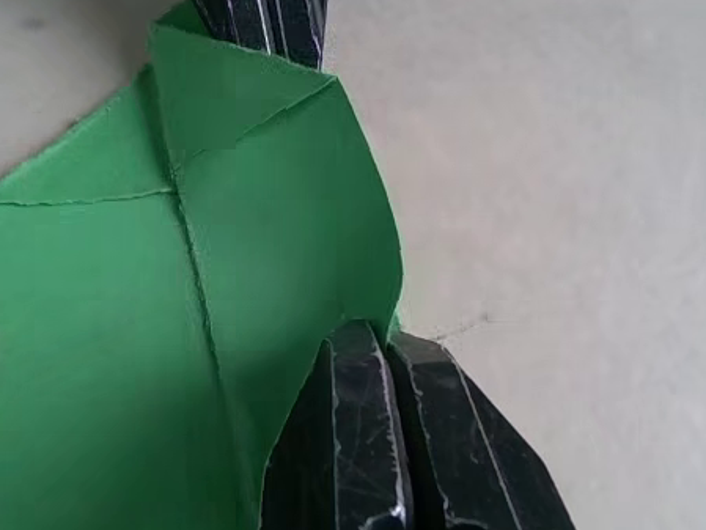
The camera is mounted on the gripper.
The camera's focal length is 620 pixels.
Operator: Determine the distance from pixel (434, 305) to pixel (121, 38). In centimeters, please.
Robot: 9.8
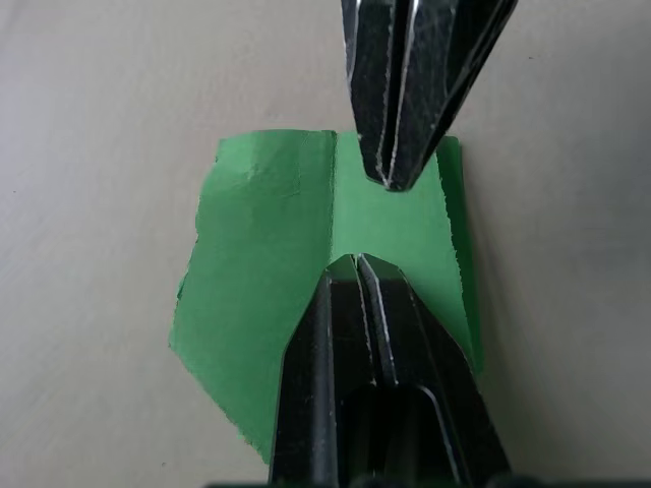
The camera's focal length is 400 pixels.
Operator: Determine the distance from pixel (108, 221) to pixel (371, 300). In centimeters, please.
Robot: 10.9
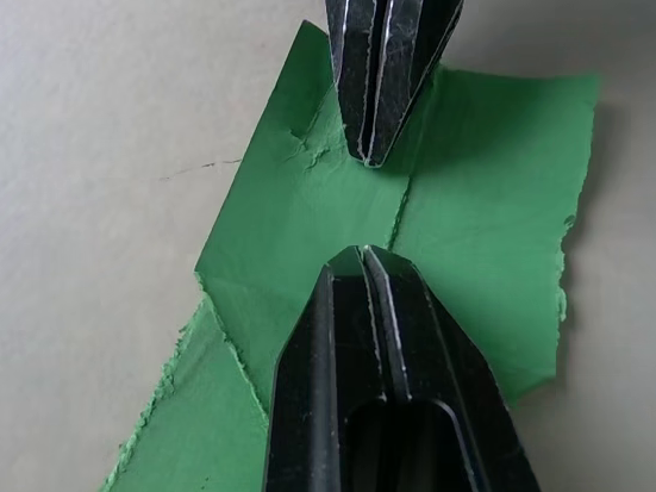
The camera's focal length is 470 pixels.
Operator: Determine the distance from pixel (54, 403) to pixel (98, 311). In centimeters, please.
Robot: 2.0
